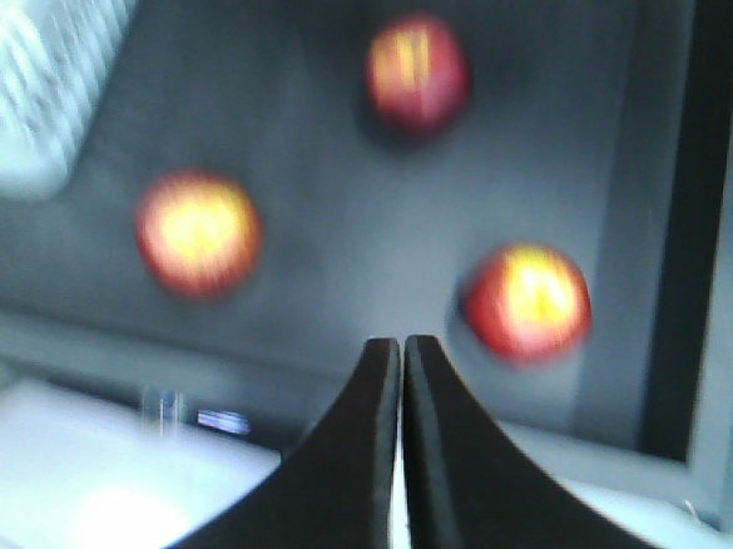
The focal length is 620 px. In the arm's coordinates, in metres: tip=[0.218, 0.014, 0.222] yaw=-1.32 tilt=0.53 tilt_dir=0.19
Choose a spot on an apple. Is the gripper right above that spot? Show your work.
Apple: pixel (528, 298)
Where the gripper would land: (375, 343)
Gap right in the image ≈ 0.088 m
Gap up in the image ≈ 0.028 m
Image right, in the arm's axes = (cos(yaw), sin(yaw)) = (cos(-1.32), sin(-1.32)) = (0.248, -0.969)
Image up, in the arm's axes = (-sin(yaw), cos(yaw)) = (0.969, 0.248)
Move = gap right × image right + gap up × image up = 0.088 × (0.248, -0.969) + 0.028 × (0.969, 0.248) = (0.049, -0.078) m
Goal = tip + move = (0.218, 0.014) + (0.049, -0.078) = (0.267, -0.064) m
Length of the move = √(0.049² + (-0.078)²) = 0.092 m
Lined up (within 0.02 m)? 0.092 ≥ 0.02, so no
